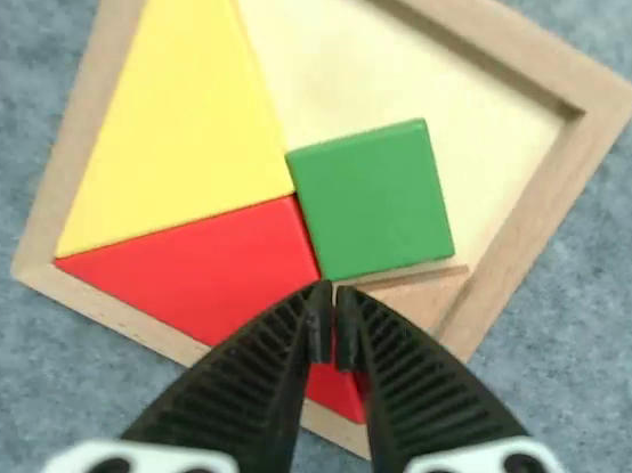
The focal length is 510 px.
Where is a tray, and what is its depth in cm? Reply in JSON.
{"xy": [588, 141], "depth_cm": 12.4}
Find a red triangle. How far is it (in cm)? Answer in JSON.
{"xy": [210, 274], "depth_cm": 13.6}
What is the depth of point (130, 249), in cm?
13.5
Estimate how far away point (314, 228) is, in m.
0.131
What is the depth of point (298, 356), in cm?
10.4
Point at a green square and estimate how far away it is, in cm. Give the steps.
Location: (371, 198)
Opposite edges: (355, 133), (386, 270)
Size in pixels = √((386 − 355)² + (270 − 133)²) = 140 px
Actual size ≈ 3.6 cm
Depth = focal length × actual size ÷ size in pixels = 510 × 3.6 ÷ 140 = 13.1 cm
